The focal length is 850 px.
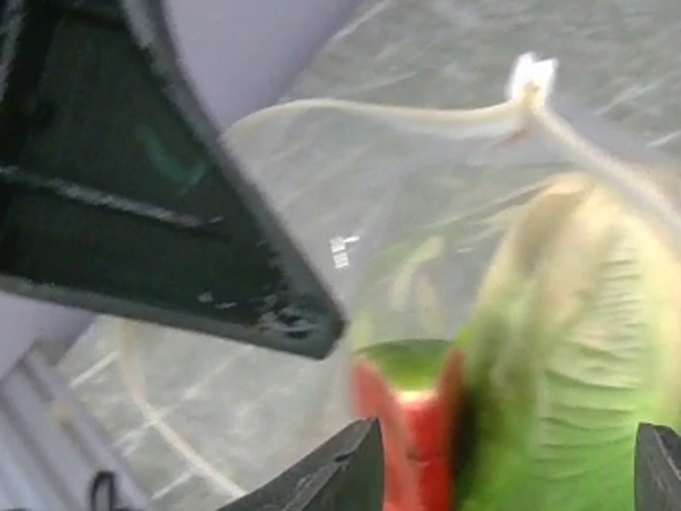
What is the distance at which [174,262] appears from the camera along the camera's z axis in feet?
0.681

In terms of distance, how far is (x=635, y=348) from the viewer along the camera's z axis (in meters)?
0.263

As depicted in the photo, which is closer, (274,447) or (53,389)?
(274,447)

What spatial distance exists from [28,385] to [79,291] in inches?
21.62

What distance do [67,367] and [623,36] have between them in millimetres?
478

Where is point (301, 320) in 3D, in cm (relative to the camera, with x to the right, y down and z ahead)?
(-0.8, 1.6, 21.0)

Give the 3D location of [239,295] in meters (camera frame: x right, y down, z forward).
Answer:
(-0.022, 0.010, 0.209)

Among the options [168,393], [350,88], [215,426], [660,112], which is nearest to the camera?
[660,112]

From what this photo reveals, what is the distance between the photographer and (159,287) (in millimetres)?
208

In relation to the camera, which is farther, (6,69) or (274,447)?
(274,447)

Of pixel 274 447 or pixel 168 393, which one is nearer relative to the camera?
pixel 274 447

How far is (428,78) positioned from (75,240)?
462 mm

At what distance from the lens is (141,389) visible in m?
0.644

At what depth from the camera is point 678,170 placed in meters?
0.473

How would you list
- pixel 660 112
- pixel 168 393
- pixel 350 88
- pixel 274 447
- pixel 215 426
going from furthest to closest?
pixel 350 88
pixel 168 393
pixel 215 426
pixel 274 447
pixel 660 112

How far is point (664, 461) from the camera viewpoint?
111 mm

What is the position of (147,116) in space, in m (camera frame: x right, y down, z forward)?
(-0.041, -0.030, 0.206)

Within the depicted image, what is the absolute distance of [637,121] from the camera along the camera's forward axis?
19.96 inches

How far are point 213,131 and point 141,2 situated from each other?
2.9 centimetres

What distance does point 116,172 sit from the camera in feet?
0.676

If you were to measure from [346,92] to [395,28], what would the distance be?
6.4 centimetres

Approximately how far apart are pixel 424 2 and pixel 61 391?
1.319 feet

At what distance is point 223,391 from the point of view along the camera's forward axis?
0.596m
